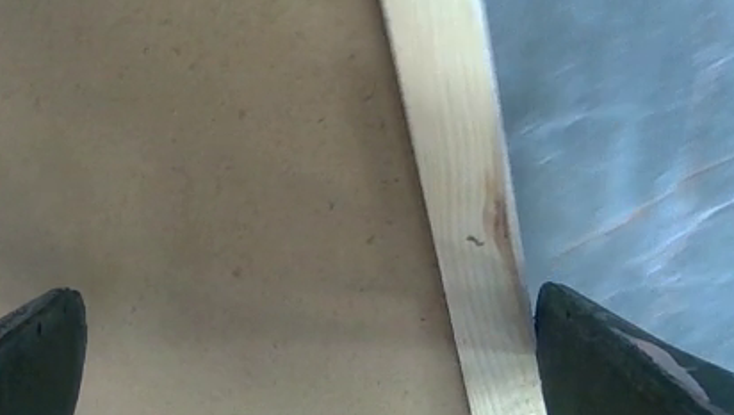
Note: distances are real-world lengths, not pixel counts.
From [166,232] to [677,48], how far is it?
105 millimetres

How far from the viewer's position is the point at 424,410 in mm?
173

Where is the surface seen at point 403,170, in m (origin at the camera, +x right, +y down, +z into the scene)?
(0.007, -0.007, 0.152)

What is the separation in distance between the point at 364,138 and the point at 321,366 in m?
0.05

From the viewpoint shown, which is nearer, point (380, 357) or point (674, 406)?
point (674, 406)

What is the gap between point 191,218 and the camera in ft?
0.51

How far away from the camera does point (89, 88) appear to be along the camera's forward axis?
144 mm

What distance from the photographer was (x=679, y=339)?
0.567 feet

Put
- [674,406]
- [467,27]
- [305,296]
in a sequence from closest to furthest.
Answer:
[674,406] < [467,27] < [305,296]

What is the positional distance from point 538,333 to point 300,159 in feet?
0.18

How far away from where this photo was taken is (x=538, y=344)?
14.8cm

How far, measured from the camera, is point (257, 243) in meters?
0.16

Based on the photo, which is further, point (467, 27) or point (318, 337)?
point (318, 337)

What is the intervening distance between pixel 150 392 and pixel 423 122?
0.282 ft

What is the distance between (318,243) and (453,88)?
4.1 centimetres

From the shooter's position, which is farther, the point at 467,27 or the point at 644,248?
the point at 644,248

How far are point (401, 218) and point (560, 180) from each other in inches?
1.28

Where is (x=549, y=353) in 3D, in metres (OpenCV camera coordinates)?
(0.032, 0.026, 0.140)

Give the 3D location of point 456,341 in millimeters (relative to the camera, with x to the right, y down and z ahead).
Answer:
(19, 28, 165)

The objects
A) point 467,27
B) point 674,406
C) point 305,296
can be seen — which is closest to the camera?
point 674,406

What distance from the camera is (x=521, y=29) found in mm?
144

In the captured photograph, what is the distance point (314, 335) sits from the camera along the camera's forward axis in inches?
6.52

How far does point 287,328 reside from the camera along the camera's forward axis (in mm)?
165
